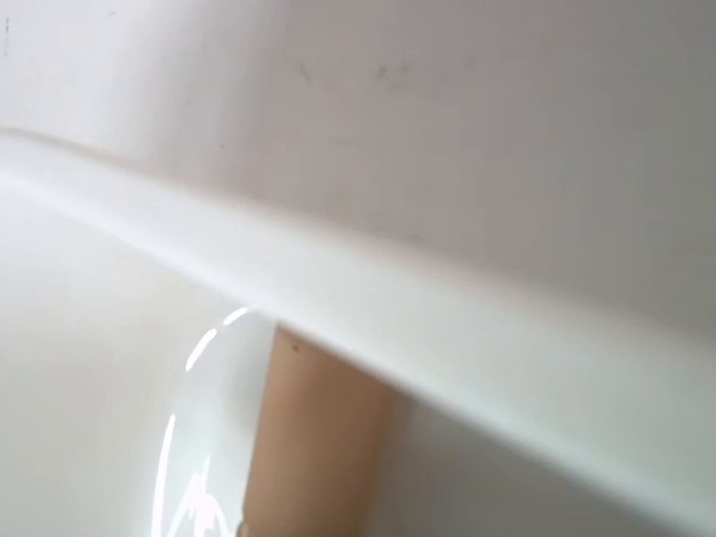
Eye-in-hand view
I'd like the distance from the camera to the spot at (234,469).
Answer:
4.6 inches
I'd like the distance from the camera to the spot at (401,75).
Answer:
4.0 inches
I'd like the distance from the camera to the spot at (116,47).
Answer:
5.9 inches
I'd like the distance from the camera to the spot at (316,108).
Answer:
4.4 inches
